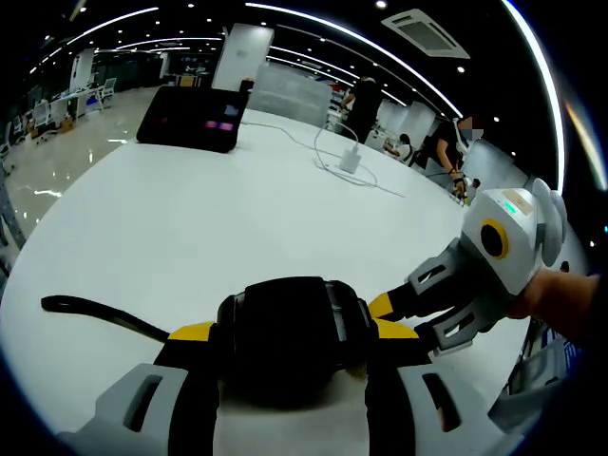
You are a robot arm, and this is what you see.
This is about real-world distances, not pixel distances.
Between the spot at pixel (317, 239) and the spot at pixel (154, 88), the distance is 238 inches.
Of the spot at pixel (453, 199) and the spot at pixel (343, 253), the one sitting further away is the spot at pixel (453, 199).
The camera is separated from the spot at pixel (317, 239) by 10 inches.
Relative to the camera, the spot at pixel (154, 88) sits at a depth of 127 inches.
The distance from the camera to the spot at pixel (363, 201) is 16 inches.
